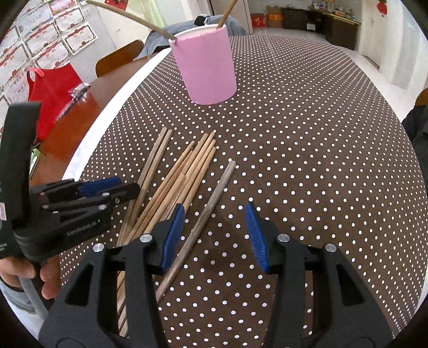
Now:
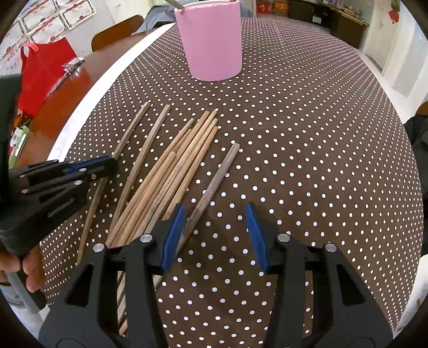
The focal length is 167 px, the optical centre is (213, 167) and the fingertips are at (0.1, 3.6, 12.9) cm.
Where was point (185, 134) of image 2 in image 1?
[187, 155]
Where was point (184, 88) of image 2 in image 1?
[185, 112]
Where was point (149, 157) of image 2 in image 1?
[156, 178]
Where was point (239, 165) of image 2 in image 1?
[235, 180]
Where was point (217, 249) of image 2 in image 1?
[218, 255]
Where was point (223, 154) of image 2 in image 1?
[221, 171]
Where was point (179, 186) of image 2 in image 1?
[184, 201]
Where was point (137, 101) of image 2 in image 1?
[143, 126]
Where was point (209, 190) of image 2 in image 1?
[210, 204]
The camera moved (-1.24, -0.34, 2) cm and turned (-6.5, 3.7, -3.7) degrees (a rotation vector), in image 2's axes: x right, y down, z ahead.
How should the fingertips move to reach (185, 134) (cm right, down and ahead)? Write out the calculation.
In image 1: (187, 155)
Lens distortion: small
Without the rotation = (187, 155) rotated by (6.5, -3.7, 3.7) degrees = (177, 133)
Shift in x = 177 - 185 = -8 px, too small to triangulate
Estimated depth: about 18.3 cm
Right of the camera: about -3.1 cm
Down from the camera: about -3.8 cm
Offset = (right, down, depth) - fingertips = (-3.1, -3.8, 18.3) - (0.1, 3.6, 12.9) = (-3.2, -7.4, 5.4) cm
Between the fingers? no
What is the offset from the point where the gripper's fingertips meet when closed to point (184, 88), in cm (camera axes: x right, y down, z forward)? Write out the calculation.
In image 1: (185, 112)
Lens distortion: small
Without the rotation = (185, 112) rotated by (6.5, -3.7, 3.7) degrees = (177, 87)
Shift in x = 177 - 184 = -7 px, too small to triangulate
Estimated depth: about 22.6 cm
Right of the camera: about -4.2 cm
Down from the camera: about -11.8 cm
Offset = (right, down, depth) - fingertips = (-4.2, -11.8, 22.6) - (0.1, 3.6, 12.9) = (-4.3, -15.4, 9.7) cm
Between the fingers? no
